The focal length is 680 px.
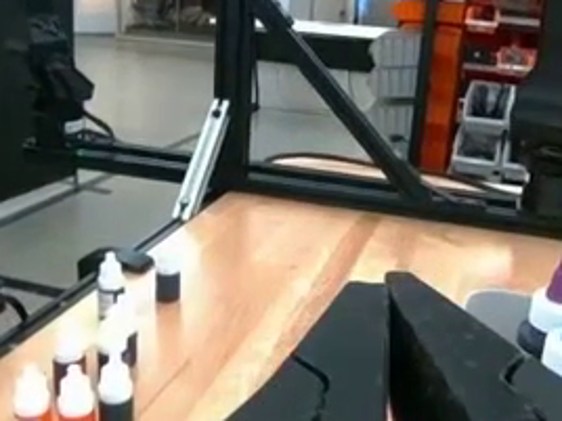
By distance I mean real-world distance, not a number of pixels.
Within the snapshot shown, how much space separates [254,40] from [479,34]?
1778mm

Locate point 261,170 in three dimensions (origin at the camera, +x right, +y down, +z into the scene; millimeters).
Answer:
(-23, -49, 830)

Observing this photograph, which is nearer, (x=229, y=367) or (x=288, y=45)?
(x=229, y=367)

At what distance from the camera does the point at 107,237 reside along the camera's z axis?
271.3 cm

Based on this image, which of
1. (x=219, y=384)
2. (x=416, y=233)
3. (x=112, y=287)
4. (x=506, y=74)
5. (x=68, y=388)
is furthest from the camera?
(x=506, y=74)

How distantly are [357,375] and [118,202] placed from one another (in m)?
3.13

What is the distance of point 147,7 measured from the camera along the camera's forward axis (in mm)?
4652

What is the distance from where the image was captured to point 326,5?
444.4 cm

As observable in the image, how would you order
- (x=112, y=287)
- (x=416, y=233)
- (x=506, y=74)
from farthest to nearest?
(x=506, y=74) > (x=416, y=233) > (x=112, y=287)

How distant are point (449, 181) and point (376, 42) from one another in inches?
79.30

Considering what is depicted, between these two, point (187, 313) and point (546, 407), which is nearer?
point (546, 407)

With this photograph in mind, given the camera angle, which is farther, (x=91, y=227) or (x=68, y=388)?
(x=91, y=227)

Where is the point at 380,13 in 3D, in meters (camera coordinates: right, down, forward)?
(0.650, -1.278, 4.358)

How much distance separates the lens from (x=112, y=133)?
898 millimetres

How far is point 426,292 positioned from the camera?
0.321 feet

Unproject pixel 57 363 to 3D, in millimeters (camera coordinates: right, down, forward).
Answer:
(-130, 89, 410)

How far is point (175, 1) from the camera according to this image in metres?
4.61

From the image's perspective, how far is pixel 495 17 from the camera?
2.27 m

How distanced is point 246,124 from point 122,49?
14.107ft

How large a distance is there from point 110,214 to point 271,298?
8.184ft

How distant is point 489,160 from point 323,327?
2368 millimetres

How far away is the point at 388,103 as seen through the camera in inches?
108.04

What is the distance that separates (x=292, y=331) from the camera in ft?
1.65
